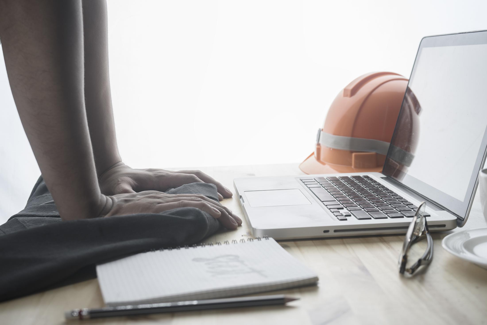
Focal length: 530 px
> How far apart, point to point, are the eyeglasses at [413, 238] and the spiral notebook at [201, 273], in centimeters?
22.7
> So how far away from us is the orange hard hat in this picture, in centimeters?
87.5
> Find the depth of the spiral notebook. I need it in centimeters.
47.1
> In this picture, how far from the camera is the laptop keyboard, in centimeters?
66.3
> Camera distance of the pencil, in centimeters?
43.1
